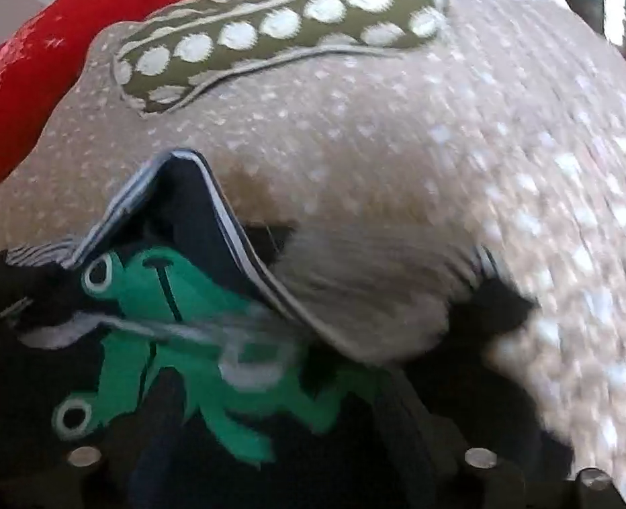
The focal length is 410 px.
camera proximity the spot at pixel (455,407) vs the spot at pixel (448,168) = The spot at pixel (455,407).
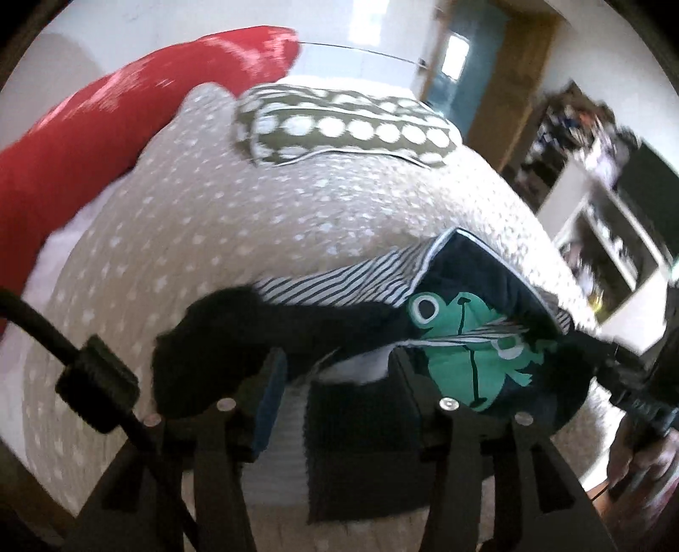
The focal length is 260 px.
camera proximity the spot at pixel (251,345) vs the spot at pixel (181,427) = The spot at pixel (181,427).
